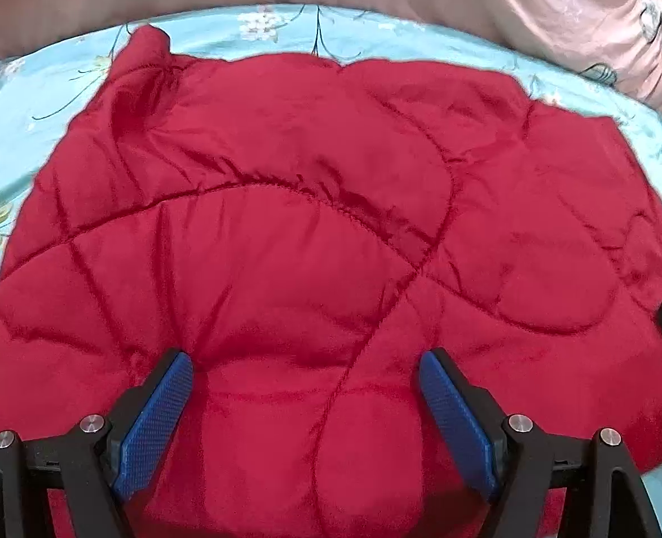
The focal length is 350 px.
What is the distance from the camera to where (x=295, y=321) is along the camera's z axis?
0.115 metres

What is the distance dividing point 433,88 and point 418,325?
0.520 feet

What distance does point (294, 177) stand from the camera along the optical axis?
13.7 cm

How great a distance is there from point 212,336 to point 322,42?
386 mm

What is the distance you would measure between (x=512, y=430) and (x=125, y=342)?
11.8cm

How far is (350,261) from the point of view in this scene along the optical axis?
12.3 cm

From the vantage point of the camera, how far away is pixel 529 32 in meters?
0.415

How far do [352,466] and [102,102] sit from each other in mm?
192

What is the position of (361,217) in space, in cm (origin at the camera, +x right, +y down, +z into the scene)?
(1.2, -1.9, 13.5)

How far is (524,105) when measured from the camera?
0.674 feet

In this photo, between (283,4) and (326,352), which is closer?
(326,352)

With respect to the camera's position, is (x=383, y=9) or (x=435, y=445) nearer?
(x=435, y=445)

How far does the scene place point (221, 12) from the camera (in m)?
0.355

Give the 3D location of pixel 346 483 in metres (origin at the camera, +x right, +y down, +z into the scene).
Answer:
(0.006, 0.063, 0.090)

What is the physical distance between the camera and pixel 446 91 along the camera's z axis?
0.197 meters

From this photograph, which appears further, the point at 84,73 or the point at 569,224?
the point at 84,73

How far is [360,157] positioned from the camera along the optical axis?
5.54 inches

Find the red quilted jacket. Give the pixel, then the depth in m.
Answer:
(300, 269), 0.119 m
